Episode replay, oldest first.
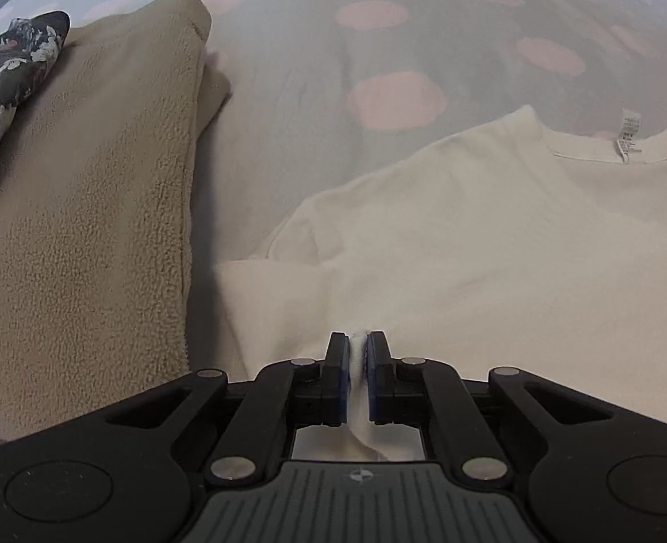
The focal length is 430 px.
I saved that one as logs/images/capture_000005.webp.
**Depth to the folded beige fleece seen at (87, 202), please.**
6.1 inches

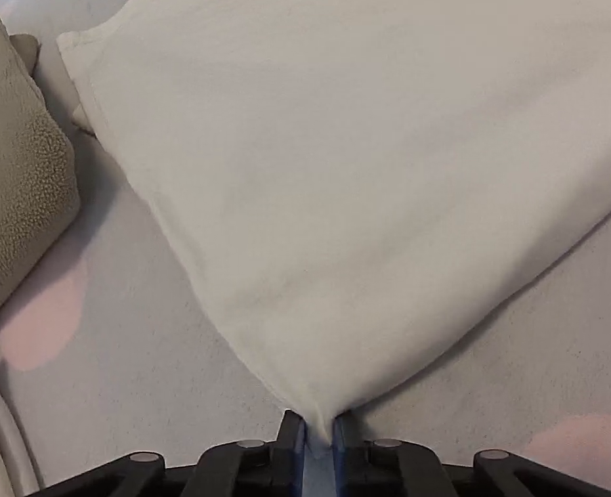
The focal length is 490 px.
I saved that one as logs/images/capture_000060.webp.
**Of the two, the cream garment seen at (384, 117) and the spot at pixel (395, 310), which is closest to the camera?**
The spot at pixel (395, 310)

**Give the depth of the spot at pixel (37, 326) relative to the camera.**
8.8 inches

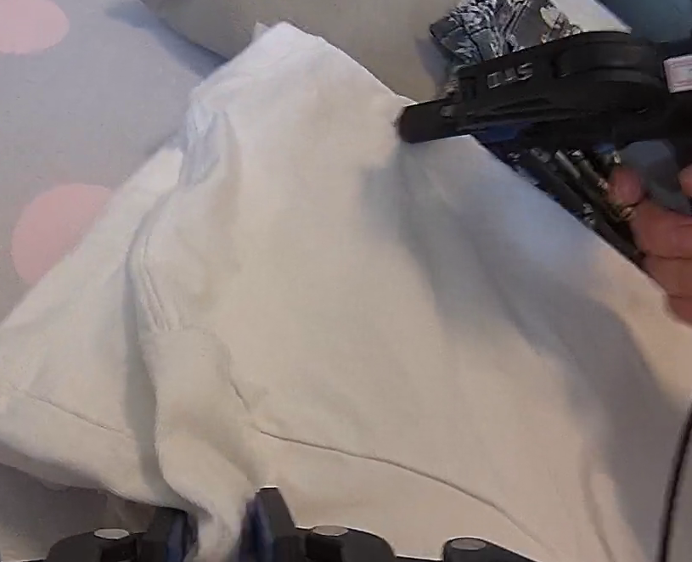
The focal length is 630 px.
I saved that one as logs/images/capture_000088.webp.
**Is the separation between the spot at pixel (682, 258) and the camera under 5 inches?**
No

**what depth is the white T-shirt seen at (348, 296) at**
8.7 inches

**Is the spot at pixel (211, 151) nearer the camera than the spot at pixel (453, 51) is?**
Yes

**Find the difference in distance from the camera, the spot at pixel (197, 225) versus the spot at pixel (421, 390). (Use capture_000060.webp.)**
1.5 inches

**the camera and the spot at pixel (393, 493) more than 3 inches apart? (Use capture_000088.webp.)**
Yes

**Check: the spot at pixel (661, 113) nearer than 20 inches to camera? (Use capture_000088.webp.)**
Yes

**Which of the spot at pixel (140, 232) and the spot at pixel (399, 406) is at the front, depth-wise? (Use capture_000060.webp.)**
The spot at pixel (399, 406)

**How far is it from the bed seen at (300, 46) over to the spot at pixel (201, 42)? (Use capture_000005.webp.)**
4.5 inches

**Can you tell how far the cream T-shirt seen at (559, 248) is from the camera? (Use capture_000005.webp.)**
8.5 inches

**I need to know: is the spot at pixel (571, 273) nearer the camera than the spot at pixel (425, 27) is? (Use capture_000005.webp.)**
Yes

